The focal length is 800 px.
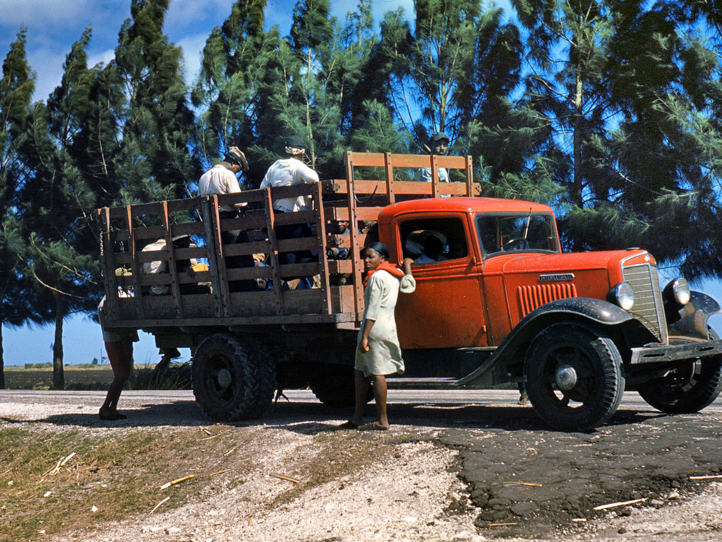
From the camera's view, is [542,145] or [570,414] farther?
[542,145]

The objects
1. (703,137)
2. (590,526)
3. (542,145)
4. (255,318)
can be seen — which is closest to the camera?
(590,526)

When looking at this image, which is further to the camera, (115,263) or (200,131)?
(200,131)

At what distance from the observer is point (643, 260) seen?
757 cm

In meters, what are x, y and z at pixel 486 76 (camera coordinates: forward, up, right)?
(21.08, 5.07, 3.27)

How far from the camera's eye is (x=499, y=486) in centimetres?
554

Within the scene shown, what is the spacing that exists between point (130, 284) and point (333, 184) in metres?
3.51

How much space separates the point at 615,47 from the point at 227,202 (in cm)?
1247

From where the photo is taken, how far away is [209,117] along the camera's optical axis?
958 inches

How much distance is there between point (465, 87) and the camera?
21447 millimetres

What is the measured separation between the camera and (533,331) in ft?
24.2

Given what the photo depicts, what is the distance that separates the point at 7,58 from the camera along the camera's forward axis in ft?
103

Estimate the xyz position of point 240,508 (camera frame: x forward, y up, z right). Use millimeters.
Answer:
(6000, -1776, -904)

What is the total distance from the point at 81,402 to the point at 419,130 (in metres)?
12.2

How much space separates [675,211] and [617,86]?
11.2 ft

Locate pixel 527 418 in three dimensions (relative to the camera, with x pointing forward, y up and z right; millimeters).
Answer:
(8141, -1486, 1679)

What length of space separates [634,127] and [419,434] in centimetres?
1234

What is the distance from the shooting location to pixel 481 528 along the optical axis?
495 centimetres

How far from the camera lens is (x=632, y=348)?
7.21 m

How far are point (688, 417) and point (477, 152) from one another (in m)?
12.1

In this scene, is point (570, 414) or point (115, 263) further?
point (115, 263)

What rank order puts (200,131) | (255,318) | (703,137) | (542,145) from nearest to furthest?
(255,318), (703,137), (542,145), (200,131)

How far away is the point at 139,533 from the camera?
5.80m
